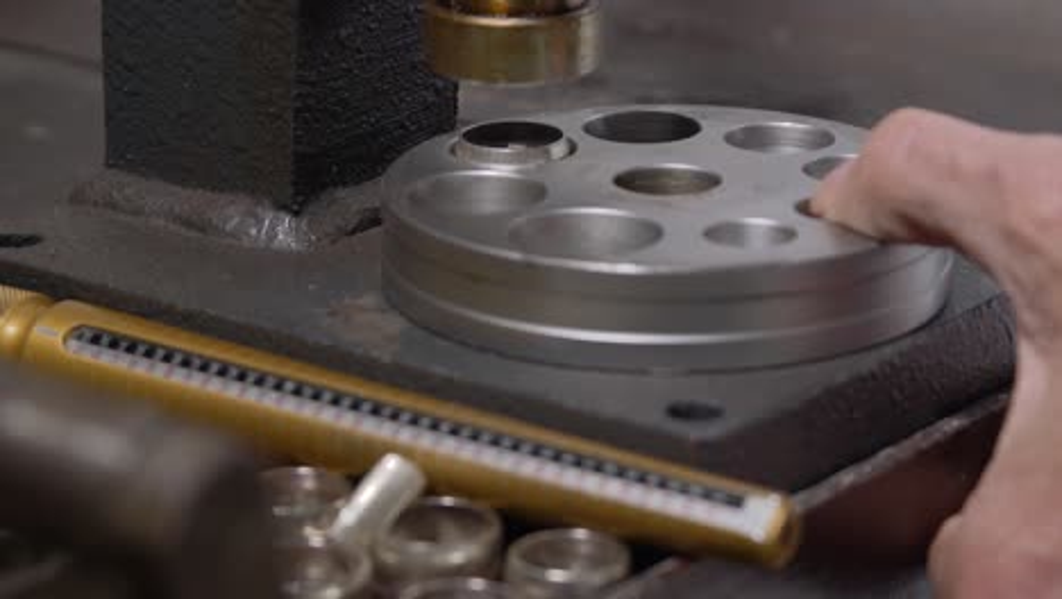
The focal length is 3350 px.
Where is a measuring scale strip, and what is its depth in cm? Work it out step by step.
Location: (439, 436)
Opposite edges: (71, 334), (772, 518)
Apparent size = sqrt((772 - 71)**2 + (518 - 334)**2) = 725 px
Actual size ~ 11.5 cm
Distance from the camera = focal length * actual size / apparent size = 3350 * 11.5 / 725 = 53.1 cm
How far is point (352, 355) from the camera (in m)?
0.561
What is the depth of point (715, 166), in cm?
60.2
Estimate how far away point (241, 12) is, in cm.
61.6
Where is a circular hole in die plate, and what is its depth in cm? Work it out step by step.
Location: (584, 234)
Opposite edges: (509, 234), (661, 232)
Apparent size = sqrt((661 - 509)**2 + (234 - 232)**2) = 152 px
Actual size ~ 2.6 cm
Distance from the camera = focal length * actual size / apparent size = 3350 * 2.6 / 152 = 57.3 cm
